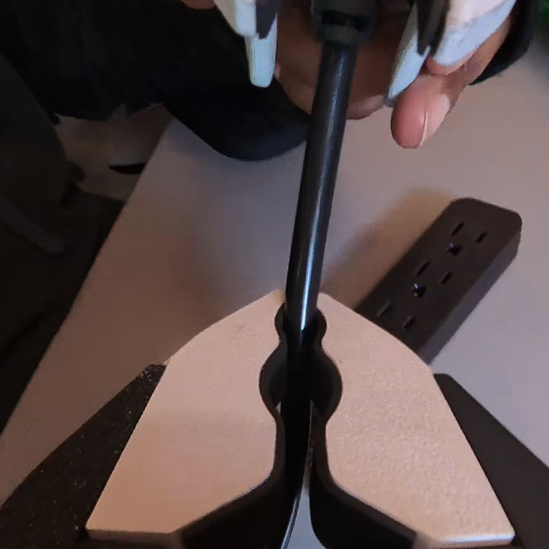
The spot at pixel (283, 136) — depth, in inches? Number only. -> 12.7
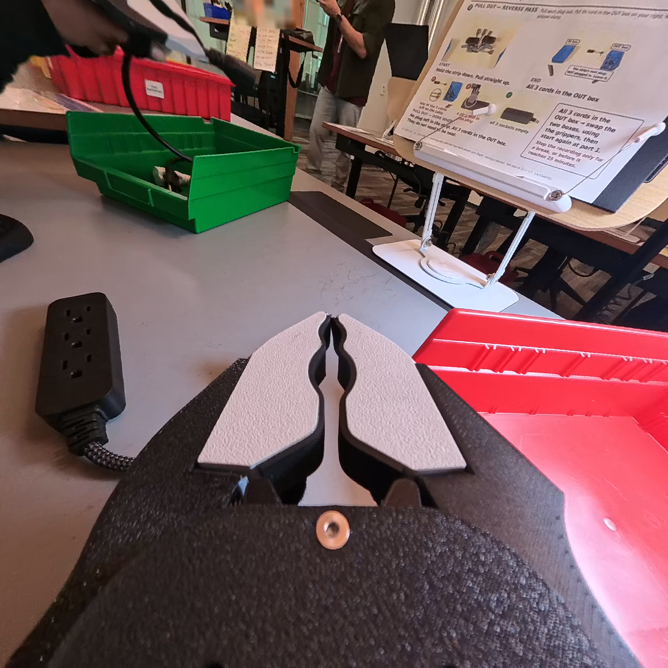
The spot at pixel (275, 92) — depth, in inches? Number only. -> 120.3
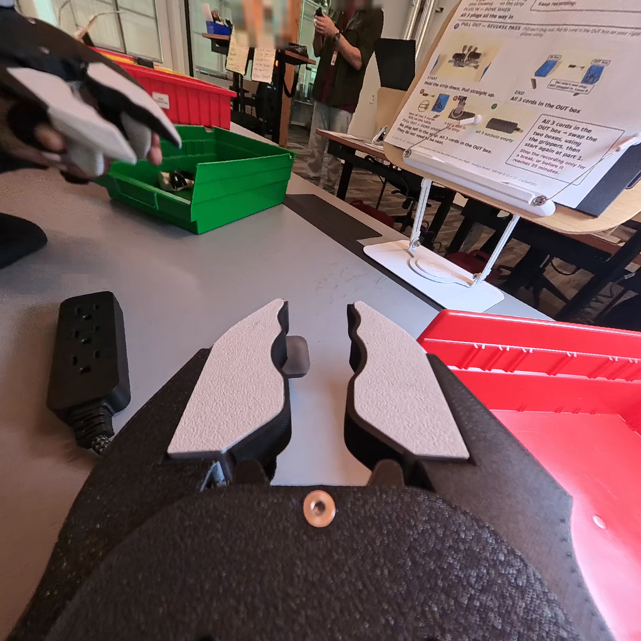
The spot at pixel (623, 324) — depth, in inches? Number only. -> 58.3
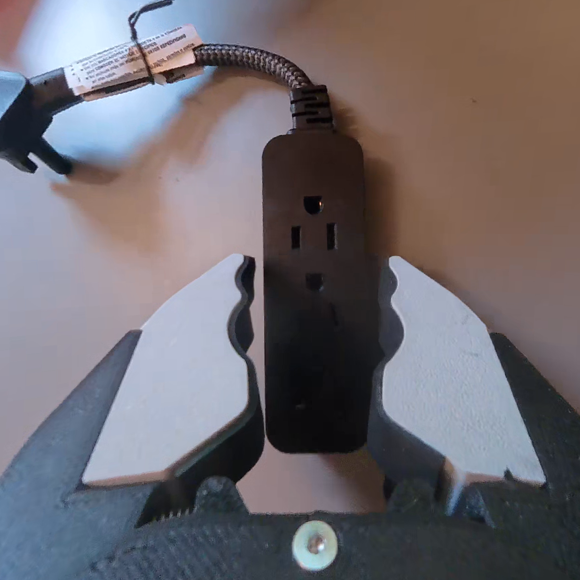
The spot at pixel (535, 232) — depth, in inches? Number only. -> 5.7
